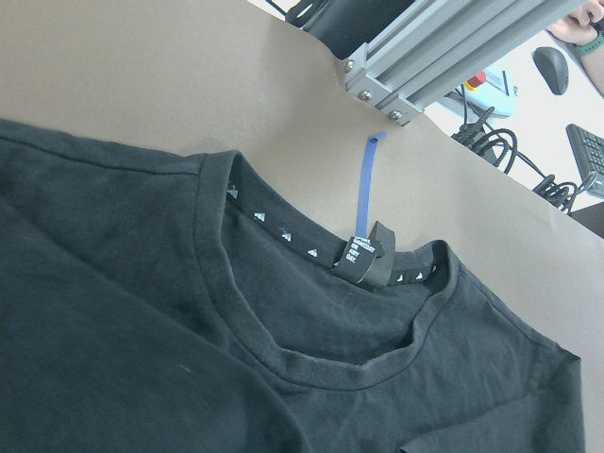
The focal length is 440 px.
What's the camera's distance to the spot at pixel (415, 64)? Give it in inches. 12.1 in
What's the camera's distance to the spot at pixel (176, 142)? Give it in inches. 9.7 in
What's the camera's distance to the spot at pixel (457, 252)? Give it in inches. 14.2 in
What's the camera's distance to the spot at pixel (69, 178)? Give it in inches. 7.8 in
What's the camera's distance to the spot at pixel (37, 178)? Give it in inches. 7.5 in
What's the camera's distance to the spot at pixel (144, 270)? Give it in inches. 8.2 in
